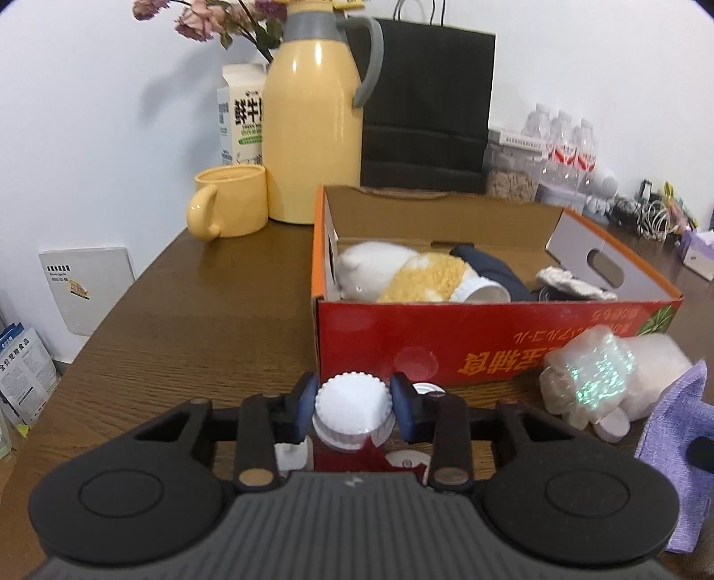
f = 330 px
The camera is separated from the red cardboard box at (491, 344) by 0.186 m.
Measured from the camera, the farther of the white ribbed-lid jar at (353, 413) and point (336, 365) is point (336, 365).
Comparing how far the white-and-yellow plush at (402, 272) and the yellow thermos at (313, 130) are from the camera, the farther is the yellow thermos.
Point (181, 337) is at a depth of 0.239 m.
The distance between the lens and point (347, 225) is 0.378 m.
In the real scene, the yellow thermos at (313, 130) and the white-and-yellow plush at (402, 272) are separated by 0.251 m, point to point.
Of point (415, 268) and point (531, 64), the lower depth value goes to point (415, 268).
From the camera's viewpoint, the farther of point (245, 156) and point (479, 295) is point (245, 156).
